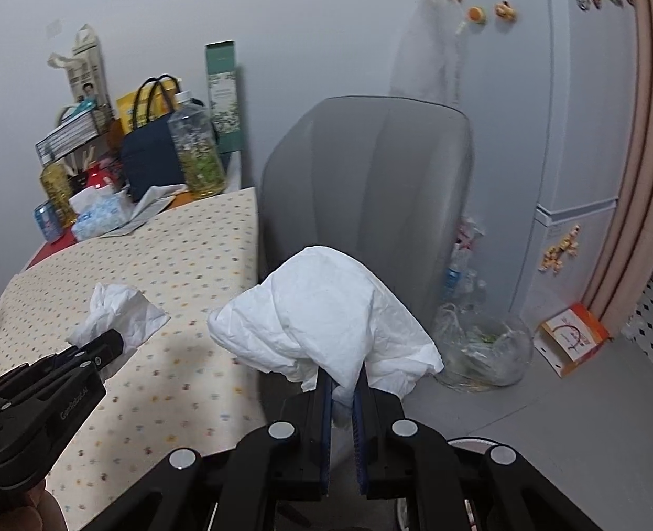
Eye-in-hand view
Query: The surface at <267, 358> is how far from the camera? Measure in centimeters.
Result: 13 cm.
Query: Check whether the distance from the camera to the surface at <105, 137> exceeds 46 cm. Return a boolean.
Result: True
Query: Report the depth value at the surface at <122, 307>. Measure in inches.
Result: 8 in.
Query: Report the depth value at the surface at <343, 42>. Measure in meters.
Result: 0.87 m.
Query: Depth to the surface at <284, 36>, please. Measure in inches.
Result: 32 in.
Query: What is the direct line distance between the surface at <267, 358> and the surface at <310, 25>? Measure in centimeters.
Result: 106 cm.
